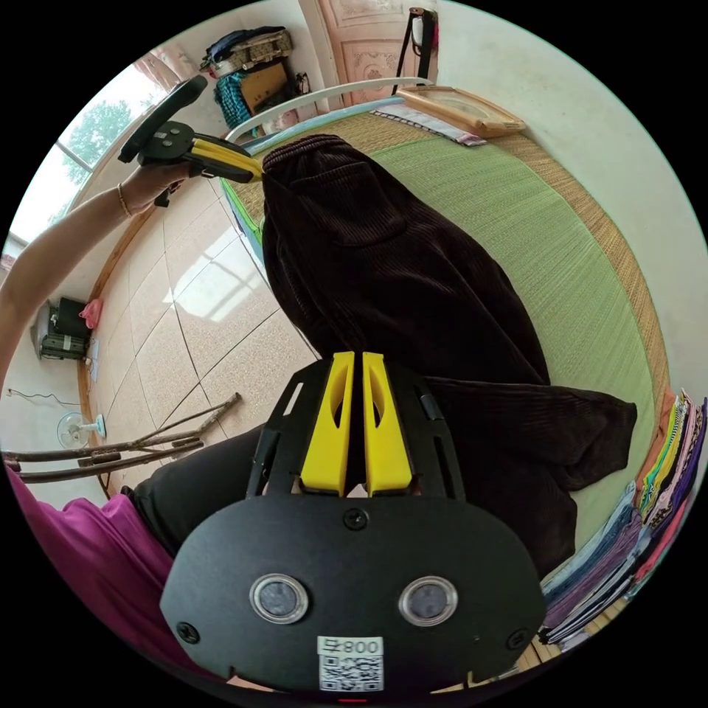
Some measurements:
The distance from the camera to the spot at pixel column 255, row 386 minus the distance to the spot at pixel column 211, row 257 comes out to -17.3 cm.
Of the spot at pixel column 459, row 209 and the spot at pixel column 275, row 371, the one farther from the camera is the spot at pixel column 275, row 371.
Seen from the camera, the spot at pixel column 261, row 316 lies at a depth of 111.0 cm.
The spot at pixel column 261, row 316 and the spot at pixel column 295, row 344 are 28.8 cm apart.
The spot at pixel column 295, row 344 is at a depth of 106.3 cm.
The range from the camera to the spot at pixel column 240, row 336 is 111.6 cm.
